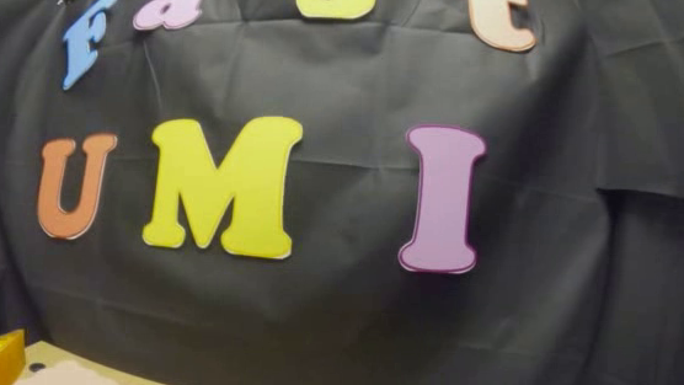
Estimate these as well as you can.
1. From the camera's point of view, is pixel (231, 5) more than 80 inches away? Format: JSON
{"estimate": false}
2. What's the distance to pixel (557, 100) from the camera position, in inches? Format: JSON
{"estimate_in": 32.2}
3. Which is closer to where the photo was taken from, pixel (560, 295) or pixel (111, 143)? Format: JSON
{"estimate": "pixel (560, 295)"}
